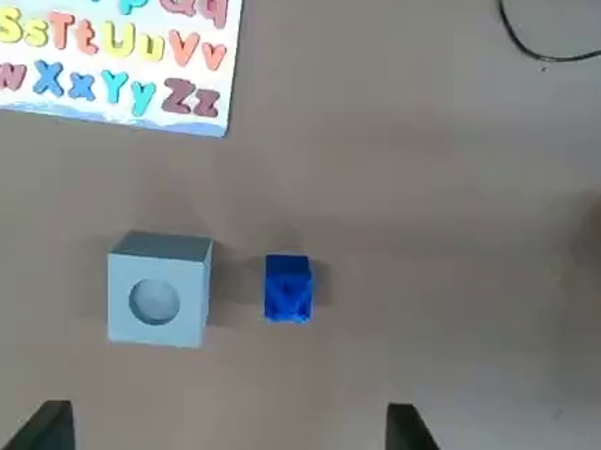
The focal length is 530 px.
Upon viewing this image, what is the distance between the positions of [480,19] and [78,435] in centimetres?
64.0

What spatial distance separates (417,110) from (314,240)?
16.9 cm

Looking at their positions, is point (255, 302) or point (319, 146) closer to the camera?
point (319, 146)

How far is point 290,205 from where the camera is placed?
1.848ft

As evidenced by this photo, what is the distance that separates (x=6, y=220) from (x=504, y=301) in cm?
55.1

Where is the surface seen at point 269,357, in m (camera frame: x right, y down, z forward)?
(-0.036, 0.152, 0.607)

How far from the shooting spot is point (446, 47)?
0.533 m

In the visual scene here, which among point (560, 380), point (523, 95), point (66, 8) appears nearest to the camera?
point (66, 8)

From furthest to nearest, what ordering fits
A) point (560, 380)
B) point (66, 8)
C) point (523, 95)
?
point (560, 380) → point (523, 95) → point (66, 8)

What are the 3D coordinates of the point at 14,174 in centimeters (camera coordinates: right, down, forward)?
(-30.1, -5.3, 53.8)

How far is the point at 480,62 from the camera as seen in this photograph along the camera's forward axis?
1.765ft

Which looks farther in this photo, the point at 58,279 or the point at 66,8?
the point at 58,279

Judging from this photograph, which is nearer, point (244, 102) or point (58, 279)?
point (244, 102)

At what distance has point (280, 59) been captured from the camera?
52.6 cm

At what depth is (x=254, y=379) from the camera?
612mm

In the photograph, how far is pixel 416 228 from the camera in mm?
577

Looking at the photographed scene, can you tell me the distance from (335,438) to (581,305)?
0.318 m

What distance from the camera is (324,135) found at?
1.795 feet

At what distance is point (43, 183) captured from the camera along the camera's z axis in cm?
54.2

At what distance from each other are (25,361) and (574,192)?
635 mm

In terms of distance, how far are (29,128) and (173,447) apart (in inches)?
15.92

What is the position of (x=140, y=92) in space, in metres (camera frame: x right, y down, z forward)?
(-0.159, -0.132, 0.521)

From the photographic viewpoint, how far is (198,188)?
1.814 ft
